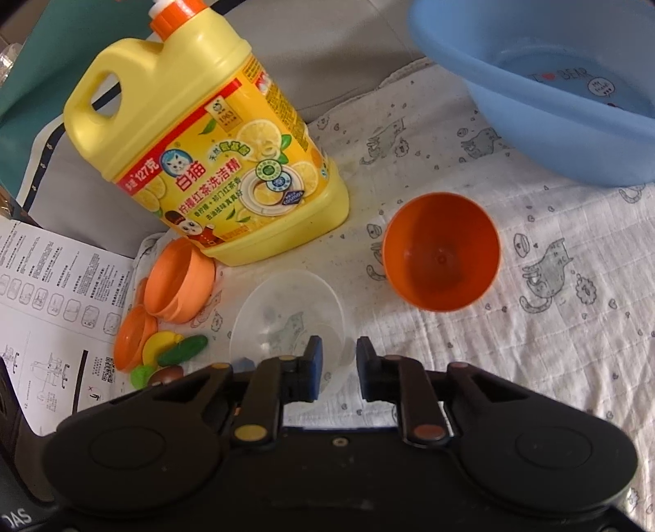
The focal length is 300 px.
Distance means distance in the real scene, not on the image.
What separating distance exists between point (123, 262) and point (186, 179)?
1.515 feet

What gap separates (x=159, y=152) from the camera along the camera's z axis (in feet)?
0.542

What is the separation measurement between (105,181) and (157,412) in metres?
0.475

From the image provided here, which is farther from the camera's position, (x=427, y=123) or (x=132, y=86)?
(x=427, y=123)

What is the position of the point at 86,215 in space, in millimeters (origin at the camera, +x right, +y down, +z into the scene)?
(-466, -102, 412)

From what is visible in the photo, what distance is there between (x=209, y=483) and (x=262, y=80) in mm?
201

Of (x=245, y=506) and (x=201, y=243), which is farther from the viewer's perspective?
(x=201, y=243)

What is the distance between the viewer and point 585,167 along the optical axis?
14.0 cm

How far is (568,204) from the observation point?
161 millimetres

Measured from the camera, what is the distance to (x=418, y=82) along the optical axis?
24.3 cm

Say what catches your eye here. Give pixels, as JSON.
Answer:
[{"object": "printed sheet", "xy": [49, 295]}, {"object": "bowls", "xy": [181, 283]}]

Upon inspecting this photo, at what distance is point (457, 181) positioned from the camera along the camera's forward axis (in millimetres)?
211

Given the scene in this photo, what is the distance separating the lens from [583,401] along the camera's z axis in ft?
0.374

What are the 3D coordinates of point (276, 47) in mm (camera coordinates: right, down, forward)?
(-67, -234, 253)

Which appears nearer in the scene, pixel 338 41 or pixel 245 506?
pixel 245 506

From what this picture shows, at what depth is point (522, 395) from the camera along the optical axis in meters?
0.065

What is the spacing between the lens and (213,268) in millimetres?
301

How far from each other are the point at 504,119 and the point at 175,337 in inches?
13.69
